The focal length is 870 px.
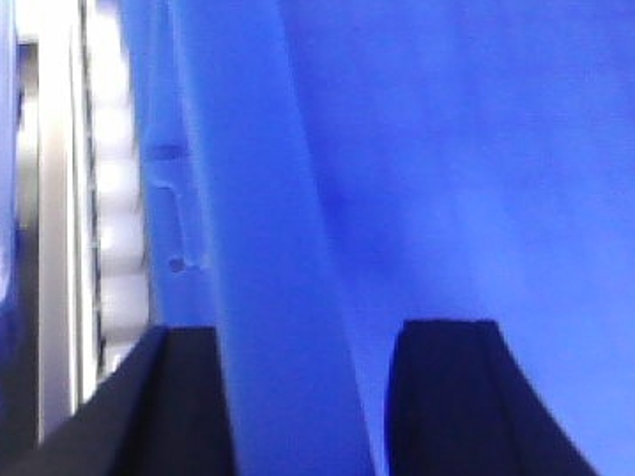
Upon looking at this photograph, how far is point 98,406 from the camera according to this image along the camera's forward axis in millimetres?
96

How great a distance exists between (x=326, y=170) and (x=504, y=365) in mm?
228

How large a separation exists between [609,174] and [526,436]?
22.6 cm

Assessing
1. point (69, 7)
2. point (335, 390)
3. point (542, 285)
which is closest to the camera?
point (335, 390)

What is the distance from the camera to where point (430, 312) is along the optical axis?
0.317m

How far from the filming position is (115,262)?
0.423 meters

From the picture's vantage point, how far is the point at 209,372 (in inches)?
4.13

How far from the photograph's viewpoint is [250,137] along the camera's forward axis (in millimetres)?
109

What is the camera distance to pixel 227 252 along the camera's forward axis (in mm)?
111

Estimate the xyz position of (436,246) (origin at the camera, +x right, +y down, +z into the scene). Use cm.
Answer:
(4.0, 0.3, 30.0)

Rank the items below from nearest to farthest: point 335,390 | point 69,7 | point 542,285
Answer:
1. point 335,390
2. point 542,285
3. point 69,7

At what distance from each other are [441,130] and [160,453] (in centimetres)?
22.6

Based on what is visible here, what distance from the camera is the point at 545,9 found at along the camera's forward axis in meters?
0.302

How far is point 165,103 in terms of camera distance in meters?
0.276

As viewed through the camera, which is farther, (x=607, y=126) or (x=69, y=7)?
(x=69, y=7)

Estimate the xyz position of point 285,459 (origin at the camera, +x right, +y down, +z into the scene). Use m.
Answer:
(-0.003, 0.023, 0.094)

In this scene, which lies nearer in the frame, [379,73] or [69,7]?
[379,73]

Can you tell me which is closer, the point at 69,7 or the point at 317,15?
the point at 317,15

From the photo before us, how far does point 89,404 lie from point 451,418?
38 millimetres

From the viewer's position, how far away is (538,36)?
301 millimetres

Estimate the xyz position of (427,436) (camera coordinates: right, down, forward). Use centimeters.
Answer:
(1.1, 1.9, 8.9)

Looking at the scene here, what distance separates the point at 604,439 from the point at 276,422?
0.245 m

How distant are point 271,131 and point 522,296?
19.6 cm
